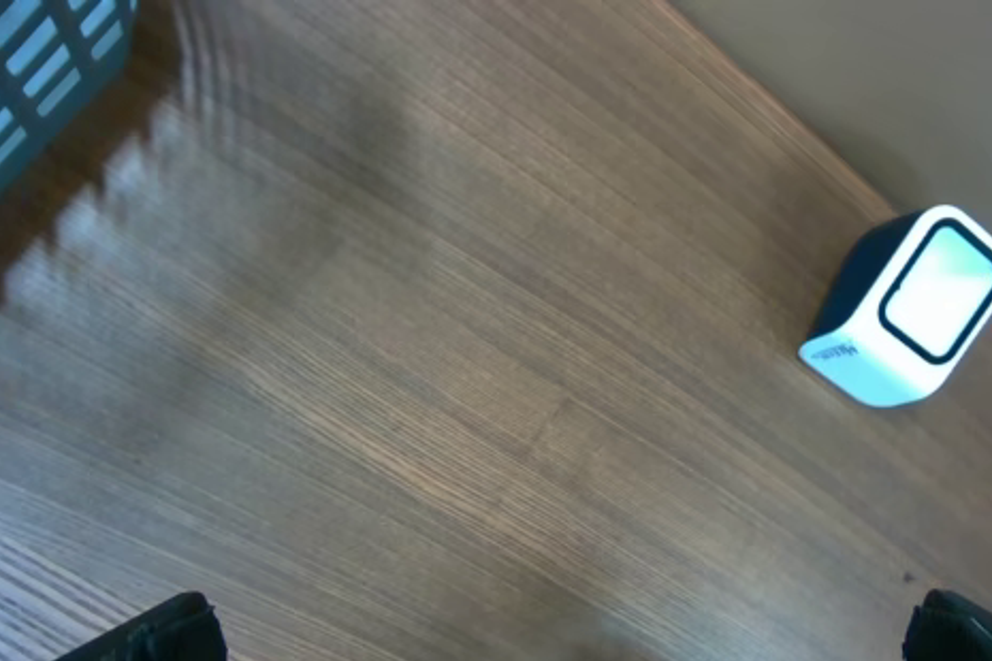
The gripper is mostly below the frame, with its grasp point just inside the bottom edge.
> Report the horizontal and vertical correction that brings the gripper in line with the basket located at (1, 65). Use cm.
Slide 22.0 cm to the left and 6.7 cm up.
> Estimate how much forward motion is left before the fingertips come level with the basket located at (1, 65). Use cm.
Looks like 22.3 cm.
